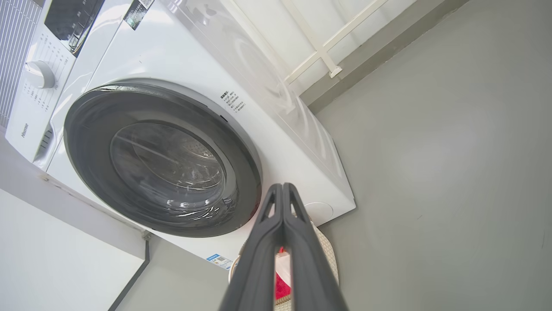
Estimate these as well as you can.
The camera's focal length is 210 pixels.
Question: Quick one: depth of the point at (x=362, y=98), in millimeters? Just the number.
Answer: 1047

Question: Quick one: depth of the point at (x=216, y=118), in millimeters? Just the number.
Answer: 414

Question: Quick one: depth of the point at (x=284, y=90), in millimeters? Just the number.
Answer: 681

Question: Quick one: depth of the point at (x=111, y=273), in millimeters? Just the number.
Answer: 1640

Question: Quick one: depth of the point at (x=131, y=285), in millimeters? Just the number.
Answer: 1735

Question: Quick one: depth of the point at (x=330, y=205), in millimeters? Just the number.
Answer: 629

